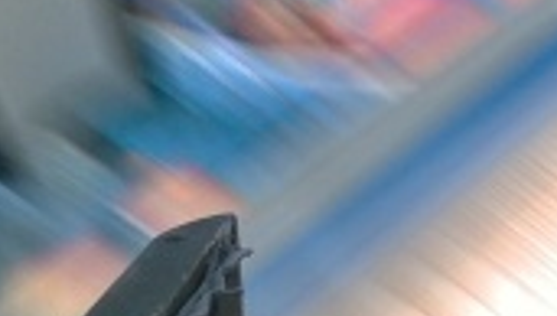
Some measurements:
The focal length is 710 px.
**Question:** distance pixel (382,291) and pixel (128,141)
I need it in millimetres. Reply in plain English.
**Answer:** Pixel (382,291) and pixel (128,141) are 86 mm apart.

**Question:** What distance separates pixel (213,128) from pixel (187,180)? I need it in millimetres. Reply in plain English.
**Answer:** Straight-line distance, pixel (213,128) to pixel (187,180): 16 mm.

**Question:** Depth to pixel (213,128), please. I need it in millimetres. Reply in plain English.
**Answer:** Seen from the camera, pixel (213,128) lies at a depth of 168 mm.

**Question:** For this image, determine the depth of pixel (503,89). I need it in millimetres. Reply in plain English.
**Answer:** From the lens, pixel (503,89) is about 199 mm away.

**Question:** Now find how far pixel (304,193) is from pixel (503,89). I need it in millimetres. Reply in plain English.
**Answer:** The distance separating pixel (503,89) and pixel (304,193) is roughly 75 mm.

